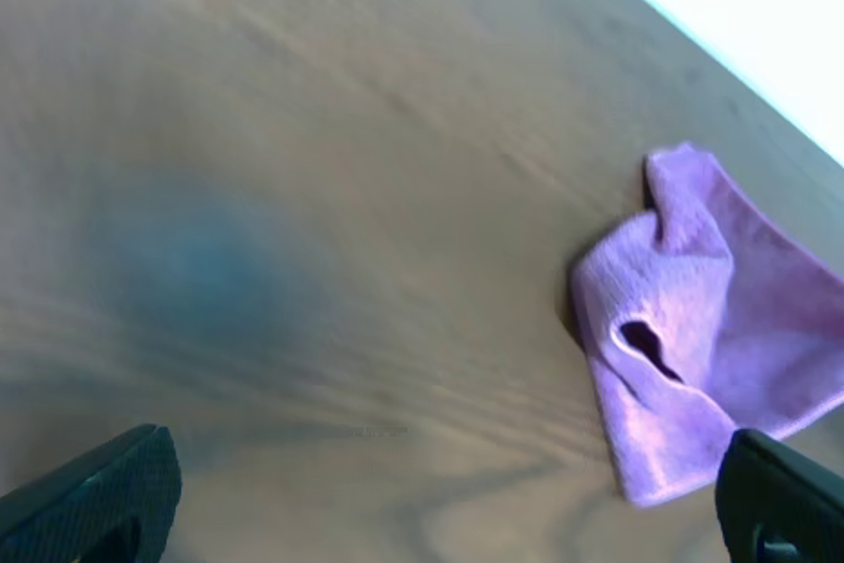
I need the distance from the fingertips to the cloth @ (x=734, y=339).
roughly 37.1 cm
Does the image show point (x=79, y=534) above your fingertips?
no
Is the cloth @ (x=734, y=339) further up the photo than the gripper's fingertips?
yes
